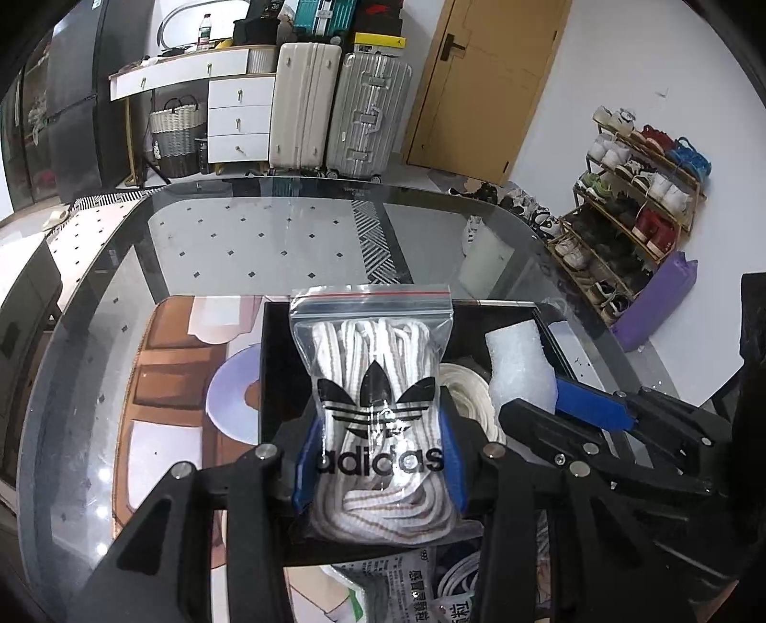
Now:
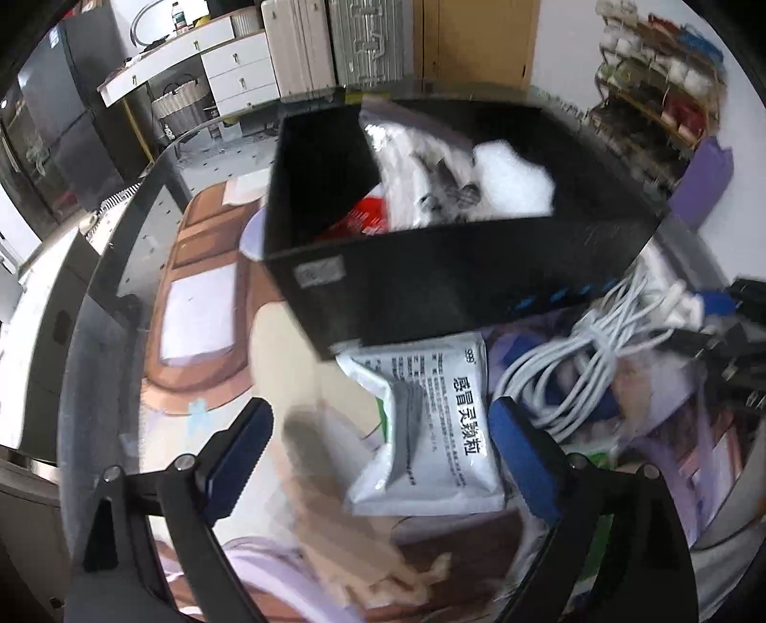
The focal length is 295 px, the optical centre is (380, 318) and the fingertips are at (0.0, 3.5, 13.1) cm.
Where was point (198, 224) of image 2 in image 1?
[162, 350]
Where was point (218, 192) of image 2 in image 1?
[184, 310]
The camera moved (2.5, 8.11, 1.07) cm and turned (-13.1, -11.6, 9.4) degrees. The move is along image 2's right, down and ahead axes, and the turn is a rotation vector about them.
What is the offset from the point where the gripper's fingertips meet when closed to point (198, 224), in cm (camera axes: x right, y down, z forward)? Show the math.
Same point in image 1: (162, 350)
Lens distortion: too large to triangulate
Depth ≈ 19.9 cm
Right of the camera ≈ -14.9 cm
Down from the camera ≈ -7.7 cm
Offset = (right, down, depth) − fingertips = (-14.9, -7.7, 19.9) − (0.0, 3.5, 13.1) = (-14.9, -11.2, 6.8) cm
Between the fingers? no
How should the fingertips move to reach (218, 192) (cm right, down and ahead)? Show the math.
Same point in image 1: (184, 310)
Lens distortion: too large to triangulate
Depth ≈ 22.0 cm
Right of the camera ≈ -14.8 cm
Down from the camera ≈ -11.4 cm
Offset = (right, down, depth) − fingertips = (-14.8, -11.4, 22.0) − (0.0, 3.5, 13.1) = (-14.8, -14.9, 8.9) cm
Between the fingers? no
